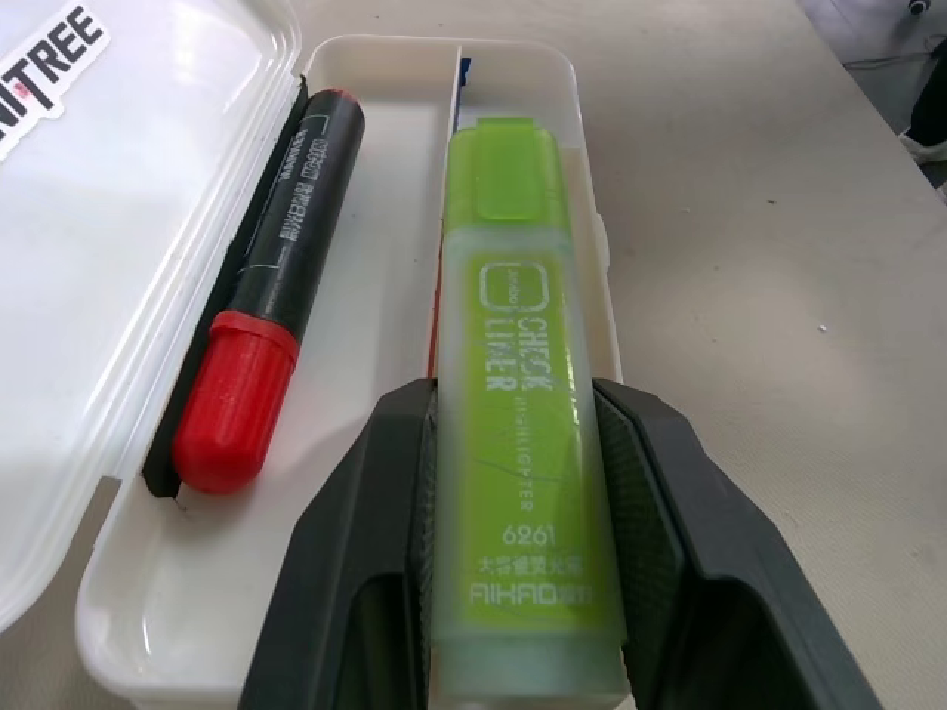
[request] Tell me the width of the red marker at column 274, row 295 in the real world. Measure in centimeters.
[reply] About 1.5 centimeters across.
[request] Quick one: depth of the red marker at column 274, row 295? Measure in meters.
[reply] 0.119 meters from the camera.
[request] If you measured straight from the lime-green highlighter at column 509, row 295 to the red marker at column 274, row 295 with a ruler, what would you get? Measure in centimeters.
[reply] It comes to 5.2 centimeters.
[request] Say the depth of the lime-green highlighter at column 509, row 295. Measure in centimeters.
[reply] About 9.9 centimeters from the camera.
